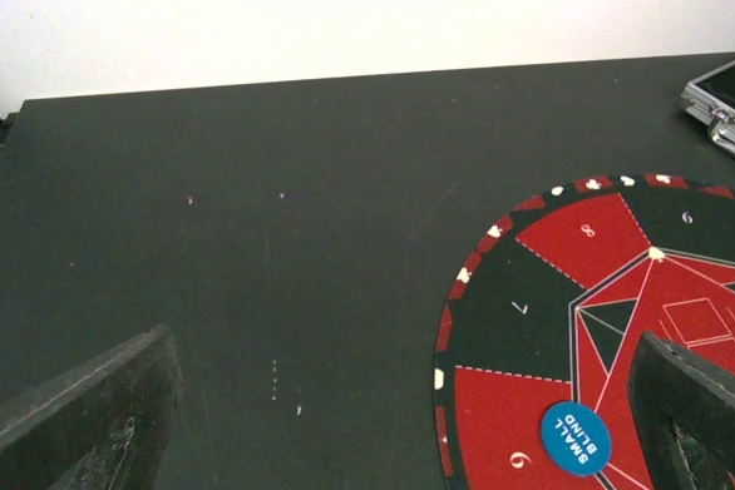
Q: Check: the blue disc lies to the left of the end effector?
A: No
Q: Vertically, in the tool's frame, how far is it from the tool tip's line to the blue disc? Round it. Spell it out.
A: Down twenty-three centimetres
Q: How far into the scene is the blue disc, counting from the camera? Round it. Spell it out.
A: Thirty-four centimetres
